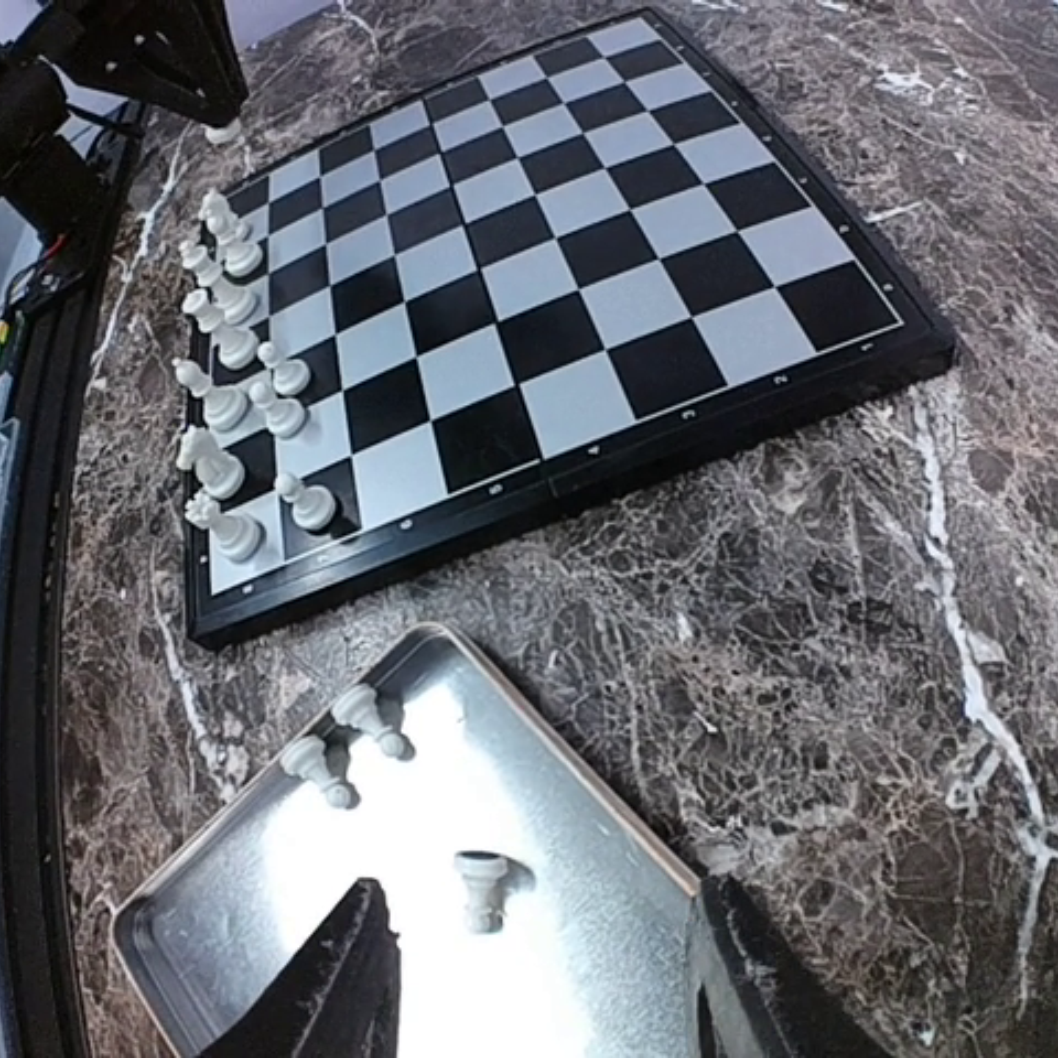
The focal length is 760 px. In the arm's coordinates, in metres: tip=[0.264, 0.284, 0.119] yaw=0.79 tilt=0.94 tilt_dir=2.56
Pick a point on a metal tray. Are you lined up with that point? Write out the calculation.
Metal tray: at (583, 970)
Going straight down, the gripper lands at: (647, 898)
Gap right in the image ≈ -0.018 m
Gap up in the image ≈ -0.020 m
Image right, in the arm's axes = (cos(yaw), sin(yaw)) = (cos(0.79), sin(0.79)) = (0.704, 0.710)
Image up, in the arm's axes = (-sin(yaw), cos(yaw)) = (-0.710, 0.704)
Move = gap right × image right + gap up × image up = -0.018 × (0.704, 0.710) + (-0.020) × (-0.710, 0.704) = (0.002, -0.027) m
Target = tip + move = (0.264, 0.284) + (0.002, -0.027) = (0.266, 0.257) m
Length of the move = √(0.002² + (-0.027)²) = 0.027 m
Lined up (within 0.02 m)? 0.027 ≥ 0.02, so no
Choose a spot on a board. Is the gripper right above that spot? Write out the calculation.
Board: at (556, 281)
Going straight down, the gripper lands at: (647, 898)
Gap right in the image ≈ -0.018 m
Gap up in the image ≈ 0.209 m
Image right, in the arm's axes = (cos(yaw), sin(yaw)) = (cos(0.79), sin(0.79)) = (0.704, 0.710)
Image up, in the arm's axes = (-sin(yaw), cos(yaw)) = (-0.710, 0.704)
Move = gap right × image right + gap up × image up = -0.018 × (0.704, 0.710) + 0.209 × (-0.710, 0.704) = (-0.161, 0.134) m
Target = tip + move = (0.264, 0.284) + (-0.161, 0.134) = (0.103, 0.418) m
Length of the move = √((-0.161)² + 0.134²) = 0.209 m
Lined up (within 0.02 m)? 0.209 ≥ 0.02, so no
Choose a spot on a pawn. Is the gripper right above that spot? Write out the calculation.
Pawn: at (283, 413)
Going straight down, the gripper lands at: (647, 898)
Gap right in the image ≈ -0.124 m
Gap up in the image ≈ 0.168 m
Image right, in the arm's axes = (cos(yaw), sin(yaw)) = (cos(0.79), sin(0.79)) = (0.704, 0.710)
Image up, in the arm's axes = (-sin(yaw), cos(yaw)) = (-0.710, 0.704)
Move = gap right × image right + gap up × image up = -0.124 × (0.704, 0.710) + 0.168 × (-0.710, 0.704) = (-0.207, 0.030) m
Target = tip + move = (0.264, 0.284) + (-0.207, 0.030) = (0.057, 0.314) m
Length of the move = √((-0.207)² + 0.030²) = 0.209 m
Lined up (within 0.02 m)? 0.209 ≥ 0.02, so no
